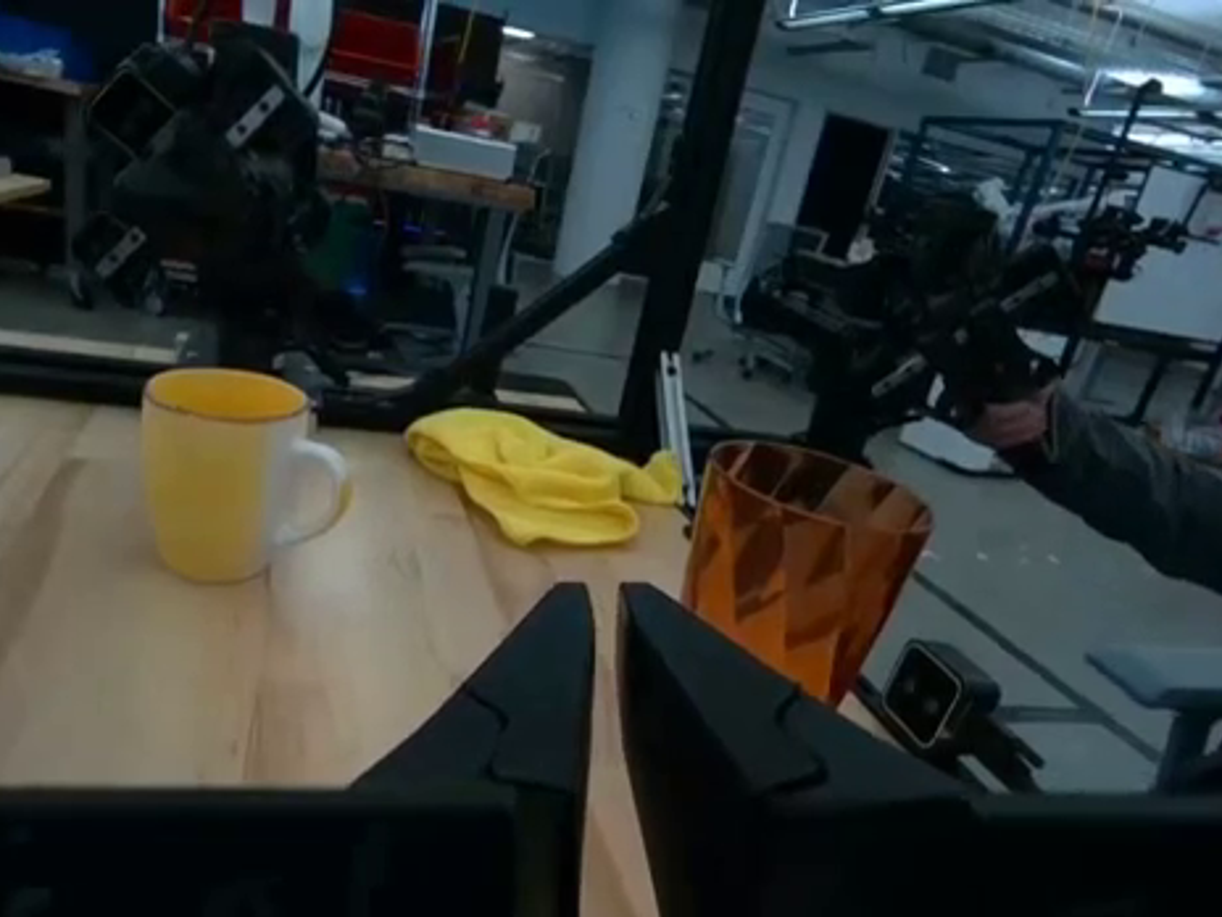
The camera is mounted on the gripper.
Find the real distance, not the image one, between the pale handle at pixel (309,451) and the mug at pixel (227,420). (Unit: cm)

about 4.9 centimetres

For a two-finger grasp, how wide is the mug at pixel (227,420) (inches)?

about 4.1 inches

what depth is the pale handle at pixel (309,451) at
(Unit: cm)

about 46.5 centimetres

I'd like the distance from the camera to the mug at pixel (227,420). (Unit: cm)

about 43.1 centimetres

